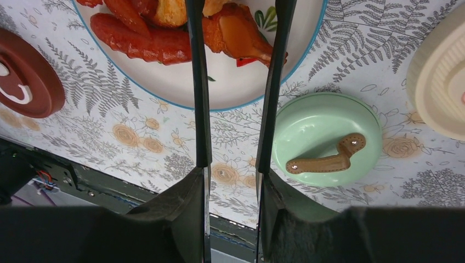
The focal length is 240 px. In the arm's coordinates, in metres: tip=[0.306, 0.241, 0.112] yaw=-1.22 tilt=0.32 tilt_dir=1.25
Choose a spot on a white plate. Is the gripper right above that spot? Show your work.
White plate: at (236, 87)
Going straight down, the gripper lands at: (257, 98)
Gap right in the image ≈ -0.023 m
Gap up in the image ≈ 0.002 m
Image right, in the arm's axes = (cos(yaw), sin(yaw)) = (cos(-1.22), sin(-1.22)) = (0.344, -0.939)
Image up, in the arm's axes = (-sin(yaw), cos(yaw)) = (0.939, 0.344)
Move = gap right × image right + gap up × image up = -0.023 × (0.344, -0.939) + 0.002 × (0.939, 0.344) = (-0.006, 0.022) m
Target = tip + move = (0.306, 0.241) + (-0.006, 0.022) = (0.300, 0.263) m
Length of the move = √((-0.006)² + 0.022²) = 0.023 m
Lined up (within 0.02 m)? 0.023 ≥ 0.02, so no
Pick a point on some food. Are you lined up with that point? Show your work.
Food: at (165, 49)
Going straight down, the gripper lands at: (257, 98)
Gap right in the image ≈ -0.076 m
Gap up in the image ≈ 0.042 m
Image right, in the arm's axes = (cos(yaw), sin(yaw)) = (cos(-1.22), sin(-1.22)) = (0.344, -0.939)
Image up, in the arm's axes = (-sin(yaw), cos(yaw)) = (0.939, 0.344)
Move = gap right × image right + gap up × image up = -0.076 × (0.344, -0.939) + 0.042 × (0.939, 0.344) = (0.013, 0.086) m
Target = tip + move = (0.306, 0.241) + (0.013, 0.086) = (0.319, 0.327) m
Length of the move = √(0.013² + 0.086²) = 0.087 m
Lined up (within 0.02 m)? 0.087 ≥ 0.02, so no
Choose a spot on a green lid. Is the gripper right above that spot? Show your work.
Green lid: at (323, 116)
Going straight down, the gripper lands at: (257, 98)
Gap right in the image ≈ 0.059 m
Gap up in the image ≈ -0.010 m
Image right, in the arm's axes = (cos(yaw), sin(yaw)) = (cos(-1.22), sin(-1.22)) = (0.344, -0.939)
Image up, in the arm's axes = (-sin(yaw), cos(yaw)) = (0.939, 0.344)
Move = gap right × image right + gap up × image up = 0.059 × (0.344, -0.939) + (-0.010) × (0.939, 0.344) = (0.011, -0.059) m
Target = tip + move = (0.306, 0.241) + (0.011, -0.059) = (0.317, 0.182) m
Length of the move = √(0.011² + (-0.059)²) = 0.060 m
Lined up (within 0.02 m)? 0.060 ≥ 0.02, so no
